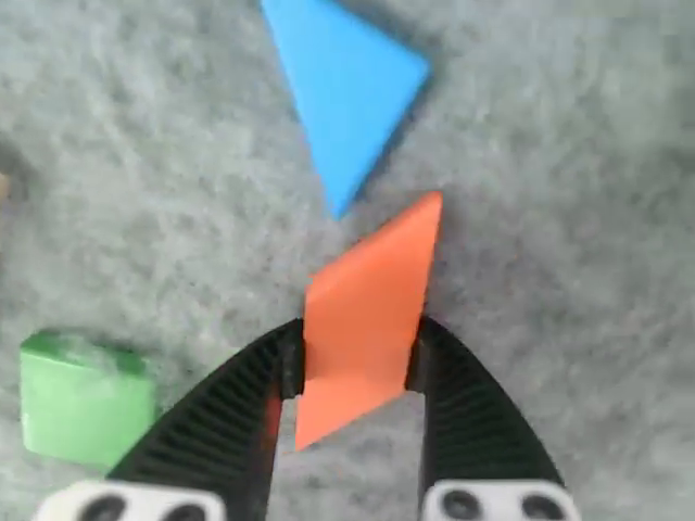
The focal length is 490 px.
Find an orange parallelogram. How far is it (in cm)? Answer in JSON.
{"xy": [369, 303], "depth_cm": 10.5}
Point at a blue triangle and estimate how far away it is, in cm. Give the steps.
Location: (348, 83)
Edges: (297, 110), (429, 66)
Apparent span = sqrt((429 - 297)^2 + (110 - 66)^2) = 139 px
True span: about 2.3 cm
Distance = focal length * true span / apparent span = 490 * 2.3 / 139 = 8.1 cm
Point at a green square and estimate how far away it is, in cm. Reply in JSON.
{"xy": [84, 414], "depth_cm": 12.5}
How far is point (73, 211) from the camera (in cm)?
10.4
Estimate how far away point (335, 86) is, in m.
0.083
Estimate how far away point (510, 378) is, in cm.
11.7
